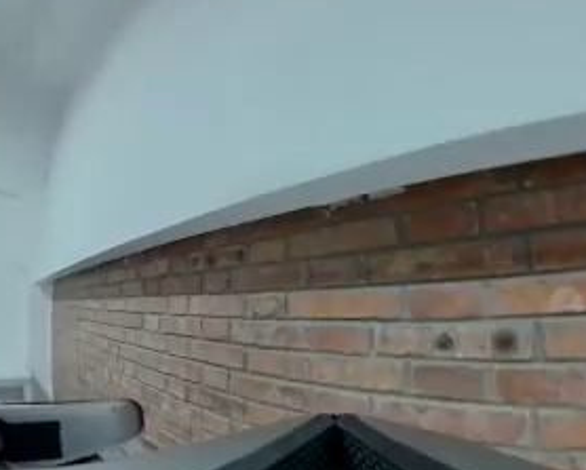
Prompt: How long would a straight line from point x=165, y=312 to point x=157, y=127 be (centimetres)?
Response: 51.1 centimetres

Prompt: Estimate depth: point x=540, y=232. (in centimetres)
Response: 32.7 centimetres

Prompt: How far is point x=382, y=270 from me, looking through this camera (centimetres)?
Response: 47.0 centimetres

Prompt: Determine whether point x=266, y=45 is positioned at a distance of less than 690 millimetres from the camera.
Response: Yes

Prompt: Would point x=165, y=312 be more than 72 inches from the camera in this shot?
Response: No

